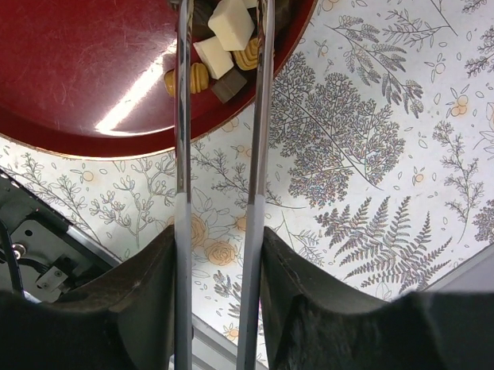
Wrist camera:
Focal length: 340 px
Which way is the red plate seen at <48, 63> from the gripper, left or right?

left

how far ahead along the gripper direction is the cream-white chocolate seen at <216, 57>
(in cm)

13.3

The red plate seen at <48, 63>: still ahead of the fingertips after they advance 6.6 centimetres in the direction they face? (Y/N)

Y

